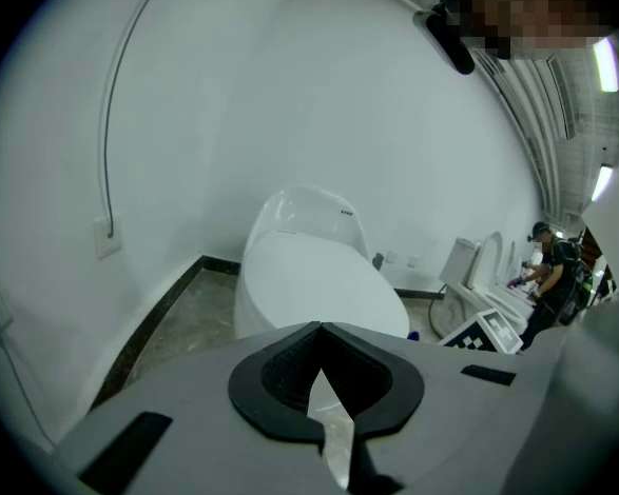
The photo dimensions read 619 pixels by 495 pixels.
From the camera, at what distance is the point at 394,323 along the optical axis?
273 millimetres

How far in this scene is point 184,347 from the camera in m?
0.439

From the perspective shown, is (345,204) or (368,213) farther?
(368,213)

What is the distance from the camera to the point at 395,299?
355 mm

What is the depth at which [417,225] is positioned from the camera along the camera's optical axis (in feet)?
3.510

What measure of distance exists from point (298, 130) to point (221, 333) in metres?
1.056

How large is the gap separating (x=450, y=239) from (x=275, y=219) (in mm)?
1567

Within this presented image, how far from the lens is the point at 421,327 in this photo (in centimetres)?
97.4

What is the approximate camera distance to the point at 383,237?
1.057 meters

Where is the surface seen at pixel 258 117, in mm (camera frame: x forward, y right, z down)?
(696, -277, -698)

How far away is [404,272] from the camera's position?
120.5 centimetres

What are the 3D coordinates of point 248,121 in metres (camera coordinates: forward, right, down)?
(0.694, -0.333, -0.674)

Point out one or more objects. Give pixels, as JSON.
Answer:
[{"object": "toilet", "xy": [313, 283]}]

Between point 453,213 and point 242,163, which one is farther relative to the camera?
point 453,213

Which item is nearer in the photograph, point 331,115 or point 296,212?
point 296,212

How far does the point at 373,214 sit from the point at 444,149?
837 millimetres

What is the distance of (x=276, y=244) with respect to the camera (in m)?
0.406

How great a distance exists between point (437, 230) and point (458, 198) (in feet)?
1.214
